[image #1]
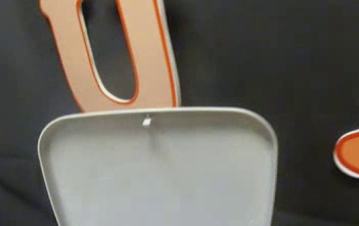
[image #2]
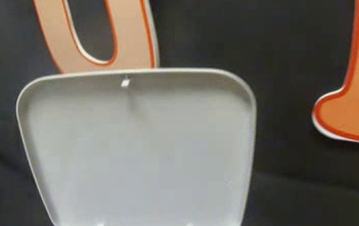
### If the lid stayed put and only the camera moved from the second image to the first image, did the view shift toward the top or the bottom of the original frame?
the top

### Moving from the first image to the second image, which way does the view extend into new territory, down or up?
down

